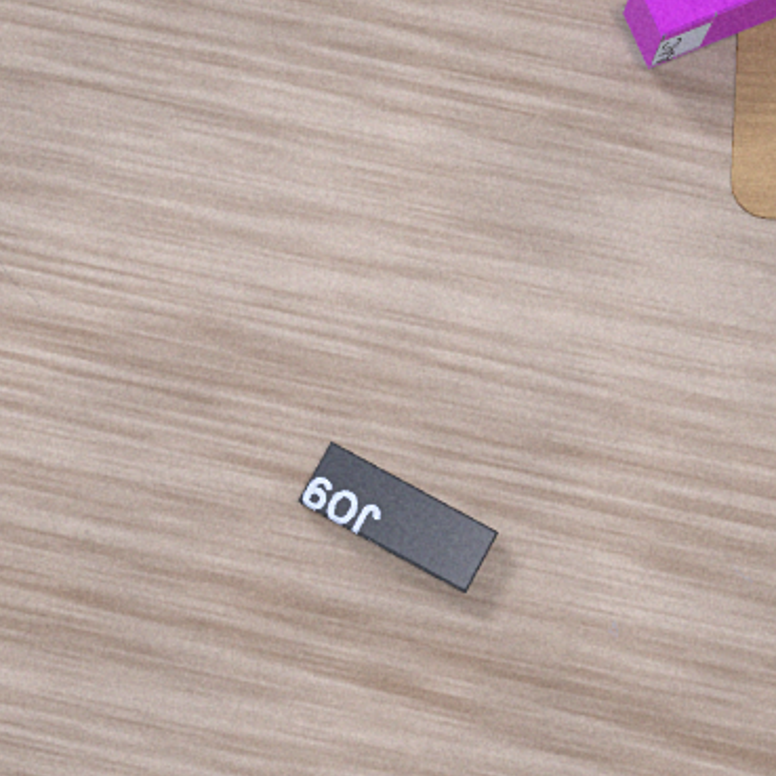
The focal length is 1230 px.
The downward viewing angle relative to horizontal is 79 degrees.
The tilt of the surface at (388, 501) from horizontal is 0 degrees.
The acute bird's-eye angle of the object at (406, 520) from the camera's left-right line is 29 degrees.
